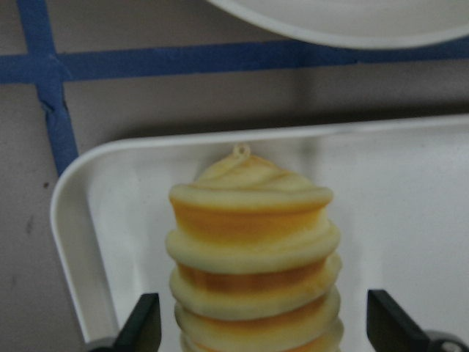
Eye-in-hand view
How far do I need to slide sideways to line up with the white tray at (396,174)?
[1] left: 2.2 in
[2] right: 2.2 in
2
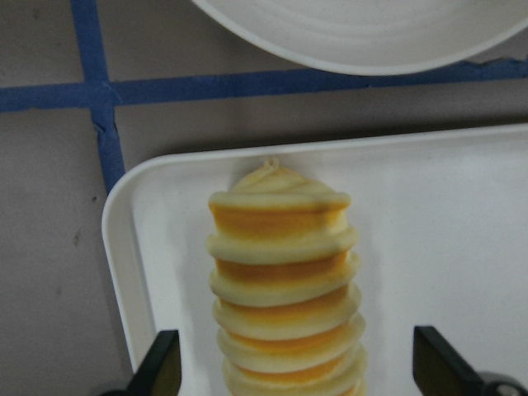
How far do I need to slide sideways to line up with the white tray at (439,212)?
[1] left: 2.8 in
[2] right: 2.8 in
2
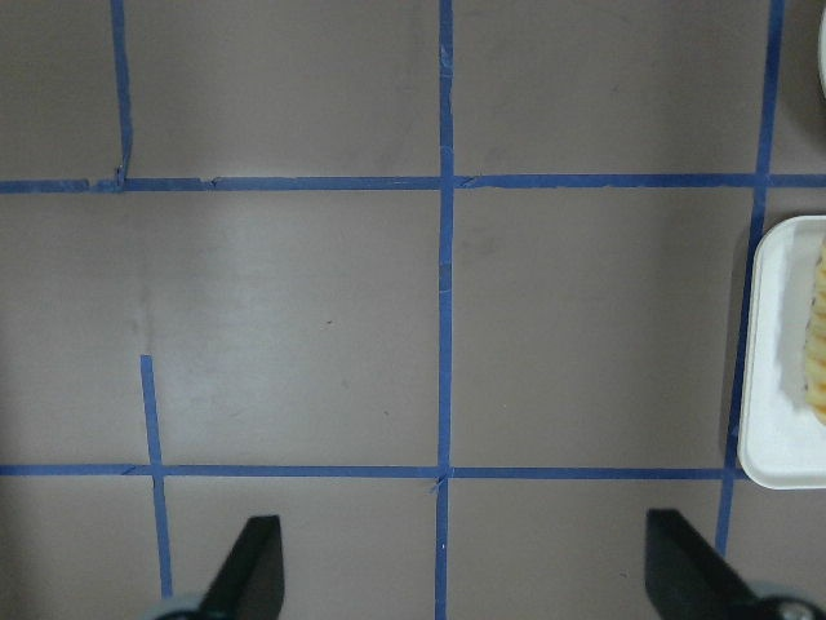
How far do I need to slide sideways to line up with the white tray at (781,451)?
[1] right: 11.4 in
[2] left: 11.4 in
1
